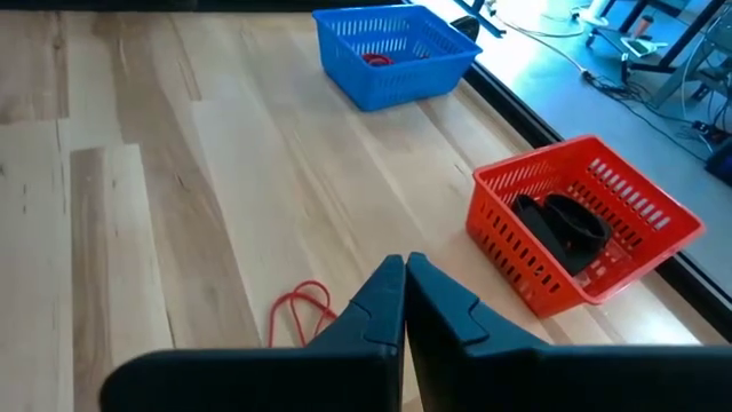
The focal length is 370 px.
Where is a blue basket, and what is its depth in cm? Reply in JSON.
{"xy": [397, 32], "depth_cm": 45.1}
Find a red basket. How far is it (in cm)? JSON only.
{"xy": [575, 167], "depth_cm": 33.5}
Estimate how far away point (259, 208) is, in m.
0.272
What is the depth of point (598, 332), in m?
0.263
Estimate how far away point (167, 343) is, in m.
0.200
